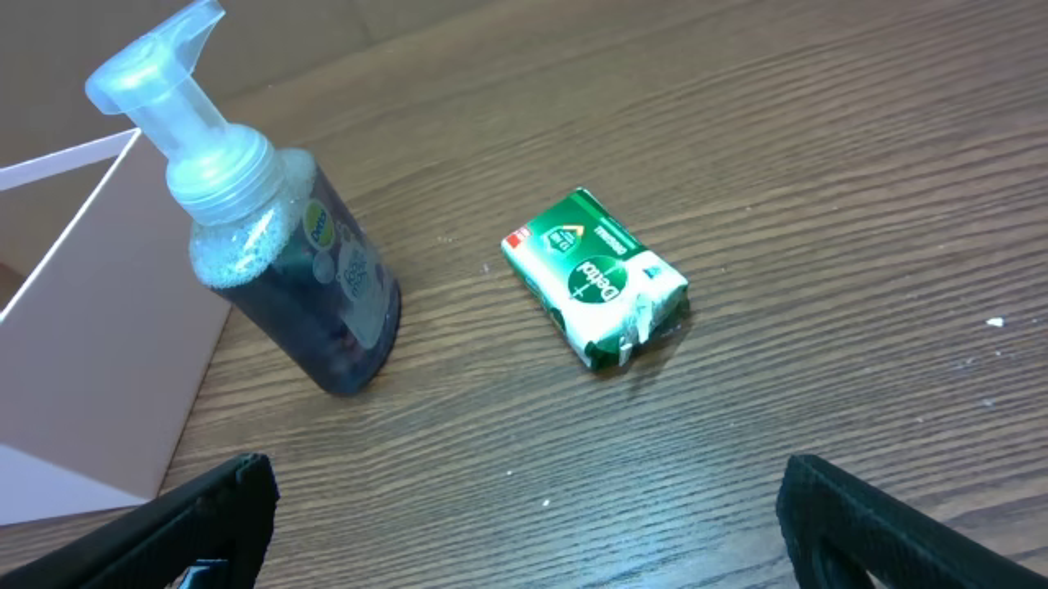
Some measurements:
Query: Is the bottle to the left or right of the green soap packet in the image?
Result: left
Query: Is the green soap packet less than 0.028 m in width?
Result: no
